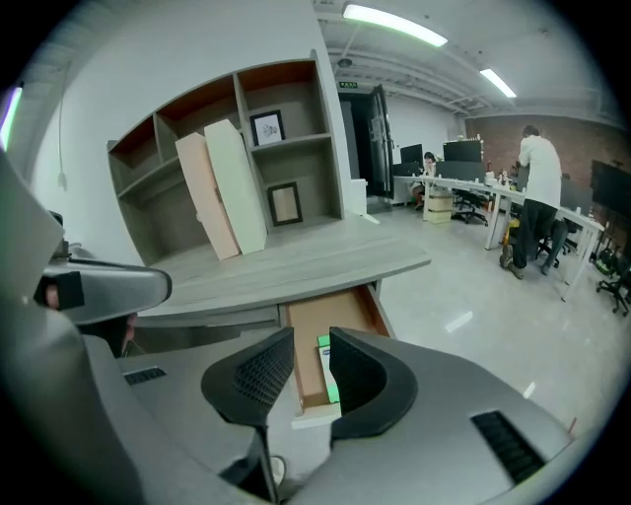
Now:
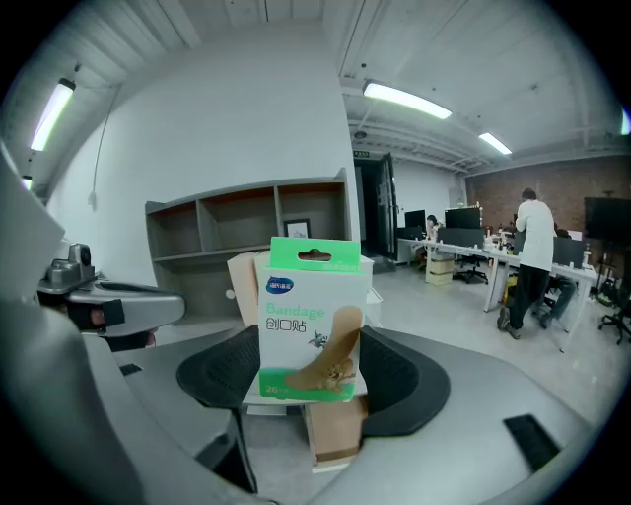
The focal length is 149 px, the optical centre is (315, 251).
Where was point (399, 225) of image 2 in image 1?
[395, 161]
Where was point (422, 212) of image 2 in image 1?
[419, 147]
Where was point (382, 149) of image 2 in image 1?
[372, 81]
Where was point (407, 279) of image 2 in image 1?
[404, 218]
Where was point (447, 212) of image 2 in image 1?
[445, 145]
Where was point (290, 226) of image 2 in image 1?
[258, 120]
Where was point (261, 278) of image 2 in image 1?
moved
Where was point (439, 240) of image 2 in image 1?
[437, 174]
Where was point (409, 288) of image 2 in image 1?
[407, 225]
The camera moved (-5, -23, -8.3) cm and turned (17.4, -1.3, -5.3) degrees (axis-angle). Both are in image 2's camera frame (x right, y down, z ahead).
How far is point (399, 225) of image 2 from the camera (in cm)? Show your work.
Match in image 1: (395, 161)
Lens distortion: too large to triangulate
Depth by eye ≈ 316.0 cm
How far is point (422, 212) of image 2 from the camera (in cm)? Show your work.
Match in image 1: (419, 147)
Lens distortion: too large to triangulate
Depth by eye ≈ 240.7 cm
